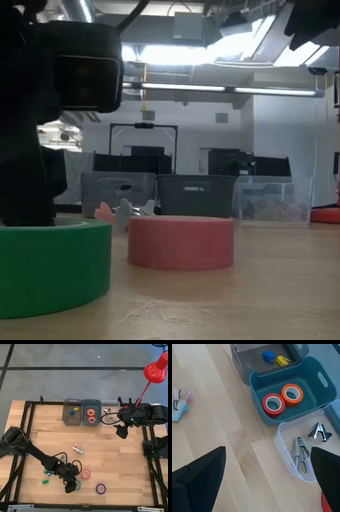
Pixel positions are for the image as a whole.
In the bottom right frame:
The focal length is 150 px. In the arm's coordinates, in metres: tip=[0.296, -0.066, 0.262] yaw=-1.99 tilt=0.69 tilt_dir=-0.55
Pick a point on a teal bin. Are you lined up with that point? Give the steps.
Teal bin: at (326, 388)
Spot straight below the gripper: (247, 471)
Gap right in the image ≈ 0.205 m
Gap up in the image ≈ 0.212 m
Image right, in the arm's axes = (cos(yaw), sin(yaw)) = (cos(-1.99), sin(-1.99)) = (-0.407, -0.913)
Image up, in the arm's axes = (-sin(yaw), cos(yaw)) = (0.913, -0.407)
Move = gap right × image right + gap up × image up = 0.205 × (-0.407, -0.913) + 0.212 × (0.913, -0.407) = (0.110, -0.273) m
New position = tip + move = (0.296, -0.066) + (0.110, -0.273) = (0.406, -0.339) m
Length of the move = √(0.110² + (-0.273)²) = 0.294 m
Lined up (within 0.02 m)? 0.294 ≥ 0.02, so no
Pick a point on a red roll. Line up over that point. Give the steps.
Red roll: at (273, 403)
Spot straight below the gripper: (247, 471)
Gap right in the image ≈ 0.069 m
Gap up in the image ≈ 0.185 m
Image right, in the arm's axes = (cos(yaw), sin(yaw)) = (cos(-1.99), sin(-1.99)) = (-0.407, -0.913)
Image up, in the arm's axes = (-sin(yaw), cos(yaw)) = (0.913, -0.407)
Move = gap right × image right + gap up × image up = 0.069 × (-0.407, -0.913) + 0.185 × (0.913, -0.407) = (0.141, -0.138) m
New position = tip + move = (0.296, -0.066) + (0.141, -0.138) = (0.437, -0.204) m
Length of the move = √(0.141² + (-0.138)²) = 0.197 m
Lined up before the move (within 0.02 m)? 0.197 ≥ 0.02, so no
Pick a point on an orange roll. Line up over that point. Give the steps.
Orange roll: at (292, 393)
Spot straight below the gripper: (247, 471)
Gap right in the image ≈ 0.125 m
Gap up in the image ≈ 0.219 m
Image right, in the arm's axes = (cos(yaw), sin(yaw)) = (cos(-1.99), sin(-1.99)) = (-0.407, -0.913)
Image up, in the arm's axes = (-sin(yaw), cos(yaw)) = (0.913, -0.407)
Move = gap right × image right + gap up × image up = 0.125 × (-0.407, -0.913) + 0.219 × (0.913, -0.407) = (0.149, -0.203) m
New position = tip + move = (0.296, -0.066) + (0.149, -0.203) = (0.445, -0.269) m
Length of the move = √(0.149² + (-0.203)²) = 0.252 m
Lined up before the move (within 0.02 m)? 0.252 ≥ 0.02, so no
